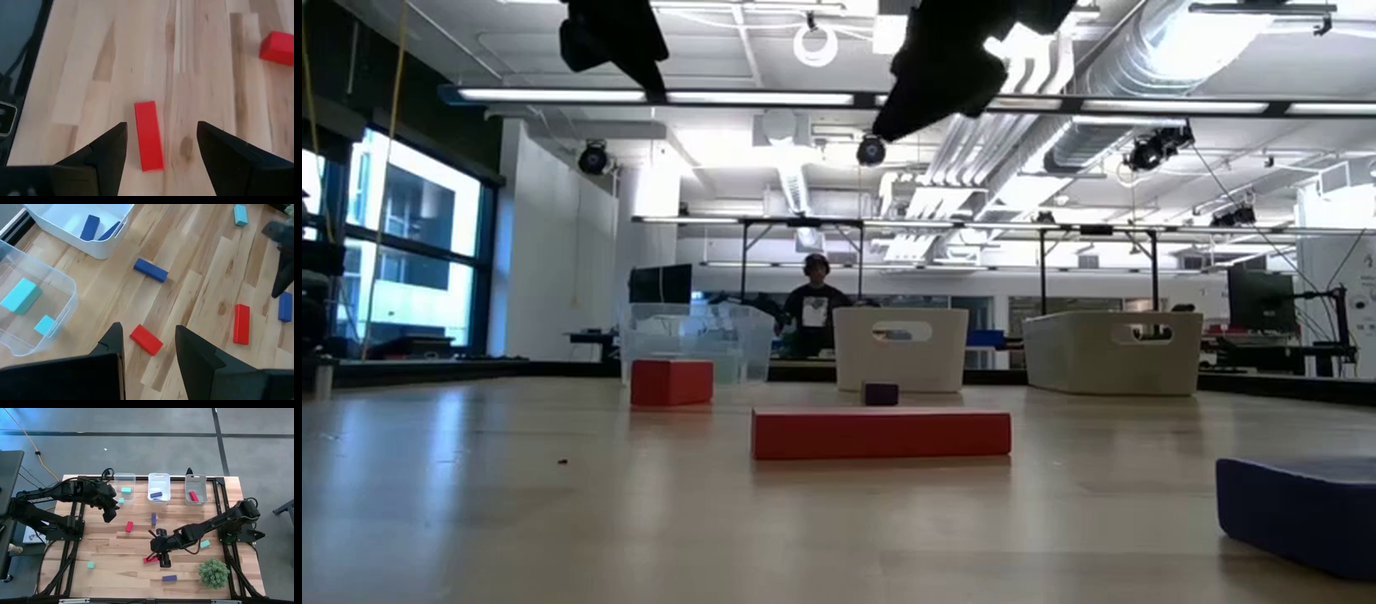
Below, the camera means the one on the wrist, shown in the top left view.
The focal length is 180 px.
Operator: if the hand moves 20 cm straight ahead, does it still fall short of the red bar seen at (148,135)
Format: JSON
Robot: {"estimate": false}
